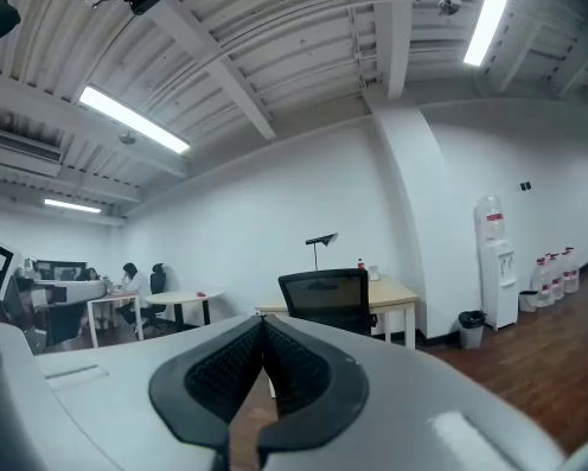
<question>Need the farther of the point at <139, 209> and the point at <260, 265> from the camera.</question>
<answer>the point at <139, 209></answer>
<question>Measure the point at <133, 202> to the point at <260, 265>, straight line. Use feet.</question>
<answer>roughly 13.4 feet</answer>
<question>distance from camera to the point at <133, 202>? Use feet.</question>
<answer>roughly 11.5 feet</answer>
